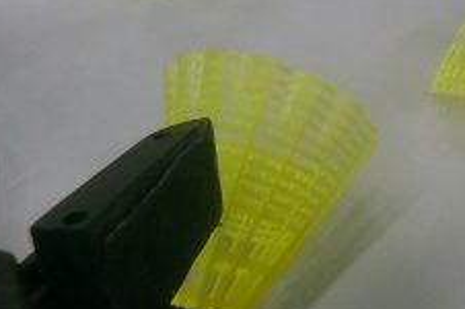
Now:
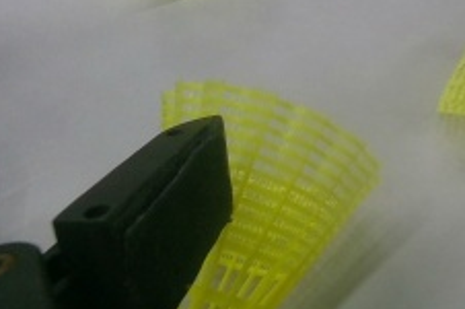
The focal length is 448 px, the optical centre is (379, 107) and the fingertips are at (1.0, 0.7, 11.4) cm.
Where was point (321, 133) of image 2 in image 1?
[321, 96]
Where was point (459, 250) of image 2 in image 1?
[456, 221]
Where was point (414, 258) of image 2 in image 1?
[412, 230]
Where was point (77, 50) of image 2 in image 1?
[72, 40]
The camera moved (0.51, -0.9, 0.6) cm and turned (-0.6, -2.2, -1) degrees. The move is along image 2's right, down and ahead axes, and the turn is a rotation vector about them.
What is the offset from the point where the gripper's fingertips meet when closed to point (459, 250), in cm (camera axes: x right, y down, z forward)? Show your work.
In image 1: (456, 221)
Lens distortion: small
Corrected for the turn = (456, 221) rotated by (0.6, 2.2, 1) degrees = (472, 218)
Disparity in y = 218 - 250 = -32 px
Pixels from centre = 218 - 107 = 111 px
Depth = (focal length × move down - pixels from centre × move ahead) / disparity = (448 × (-0.9) - 111 × 0.6) / (-32) = (-403.2 - 66.6) / (-32) = -469.8 / (-32) = 14.7 cm
Right of the camera = (x - centre x) × depth / focal length = (459 - 379) × 14.7 / 448 = 2.6 cm
Down from the camera = (y - centre y) × depth / focal length = (250 - 107) × 14.7 / 448 = 4.7 cm
From the fingertips = (right, down, depth) - fingertips = (2.6, 4.7, 14.7) - (1.0, 0.7, 11.4) = (1.6, 4.0, 3.3) cm
Between the fingers? no
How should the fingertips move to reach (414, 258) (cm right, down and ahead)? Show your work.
In image 1: (412, 230)
Lens distortion: small
Corrected for the turn = (412, 230) rotated by (0.6, 2.2, 1) degrees = (427, 226)
Disparity in y = 226 - 258 = -32 px
Pixels from centre = 226 - 107 = 119 px
Depth = (focal length × move down - pixels from centre × move ahead) / disparity = (448 × (-0.9) - 119 × 0.6) / (-32) = (-403.2 - 71.4) / (-32) = -474.6 / (-32) = 14.8 cm
Right of the camera = (x - centre x) × depth / focal length = (414 - 379) × 14.8 / 448 = 1.2 cm
Down from the camera = (y - centre y) × depth / focal length = (258 - 107) × 14.8 / 448 = 5.0 cm
From the fingertips = (right, down, depth) - fingertips = (1.2, 5.0, 14.8) - (1.0, 0.7, 11.4) = (0.2, 4.3, 3.4) cm
Between the fingers? no
